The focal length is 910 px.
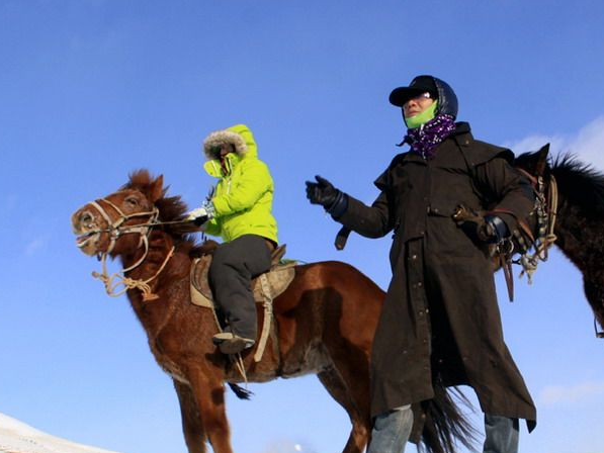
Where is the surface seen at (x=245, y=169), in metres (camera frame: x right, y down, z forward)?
(-0.40, -0.40, 6.49)

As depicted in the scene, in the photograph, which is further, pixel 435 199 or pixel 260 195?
pixel 260 195

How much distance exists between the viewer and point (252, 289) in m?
6.48

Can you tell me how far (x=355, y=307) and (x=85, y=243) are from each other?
207 cm

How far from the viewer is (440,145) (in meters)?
5.12

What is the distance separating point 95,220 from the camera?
686cm

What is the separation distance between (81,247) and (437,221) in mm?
3045

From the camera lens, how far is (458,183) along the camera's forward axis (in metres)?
5.00

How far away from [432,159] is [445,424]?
2023mm

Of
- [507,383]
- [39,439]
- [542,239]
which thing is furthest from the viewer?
[39,439]

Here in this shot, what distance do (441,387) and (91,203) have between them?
9.75 ft

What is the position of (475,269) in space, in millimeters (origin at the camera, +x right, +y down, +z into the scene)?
(914, 227, 4772)

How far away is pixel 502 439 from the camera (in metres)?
4.58

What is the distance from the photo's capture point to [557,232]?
636cm

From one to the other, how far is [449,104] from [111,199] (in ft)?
9.70

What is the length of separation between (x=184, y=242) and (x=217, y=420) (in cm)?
151

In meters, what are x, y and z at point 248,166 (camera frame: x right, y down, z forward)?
(-0.37, -0.42, 6.50)

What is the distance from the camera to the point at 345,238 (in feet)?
16.9

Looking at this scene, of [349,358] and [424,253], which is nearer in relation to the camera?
[424,253]

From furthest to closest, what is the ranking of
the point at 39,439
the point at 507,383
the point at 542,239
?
the point at 39,439 > the point at 542,239 > the point at 507,383

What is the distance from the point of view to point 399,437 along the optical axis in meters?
4.68

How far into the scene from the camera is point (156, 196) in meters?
7.21
